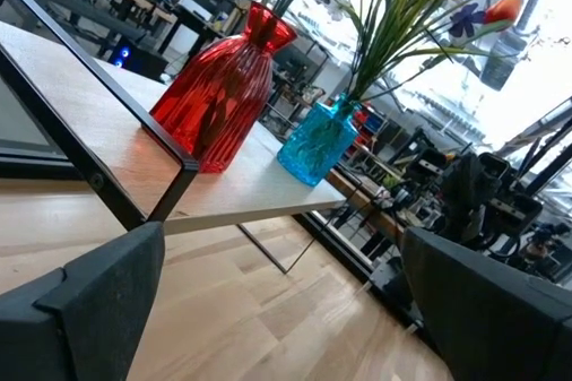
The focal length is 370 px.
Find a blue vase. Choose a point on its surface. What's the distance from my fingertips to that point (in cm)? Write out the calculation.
Where the fingertips would meet: pixel (289, 244), depth ≈ 11.0 cm
Blue vase: pixel (317, 144), depth ≈ 42.6 cm
Ahead = object depth - fingertip depth = 42.6 - 11.0 = 31.6 cm
Right of the fingertips ≈ 6.1 cm
Down from the fingertips ≈ -6.1 cm
Distance = √(ahead² + right² + down²) = √(31.6² + 6.1² + (-6.1)²) = 32.8 cm
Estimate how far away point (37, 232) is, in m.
0.32
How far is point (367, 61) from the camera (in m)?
0.41
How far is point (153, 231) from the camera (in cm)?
9.8
